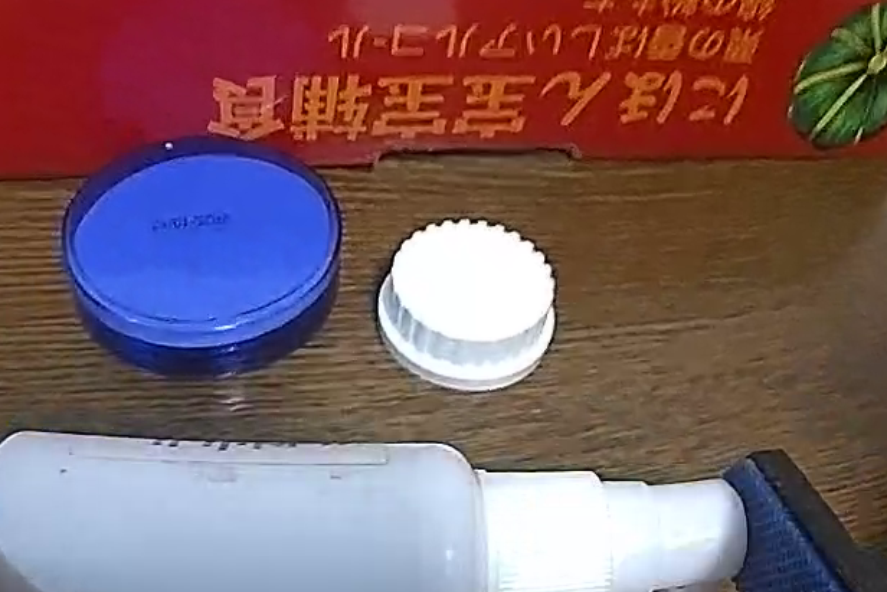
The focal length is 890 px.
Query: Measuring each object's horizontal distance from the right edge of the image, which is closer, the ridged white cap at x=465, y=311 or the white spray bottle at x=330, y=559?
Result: the ridged white cap
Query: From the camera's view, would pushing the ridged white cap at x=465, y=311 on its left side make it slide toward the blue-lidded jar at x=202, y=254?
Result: no
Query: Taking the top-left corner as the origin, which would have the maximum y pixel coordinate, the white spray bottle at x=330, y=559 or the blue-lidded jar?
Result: the white spray bottle
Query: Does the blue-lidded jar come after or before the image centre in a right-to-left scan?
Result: after
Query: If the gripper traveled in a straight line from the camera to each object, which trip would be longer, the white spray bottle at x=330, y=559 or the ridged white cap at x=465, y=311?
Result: the ridged white cap
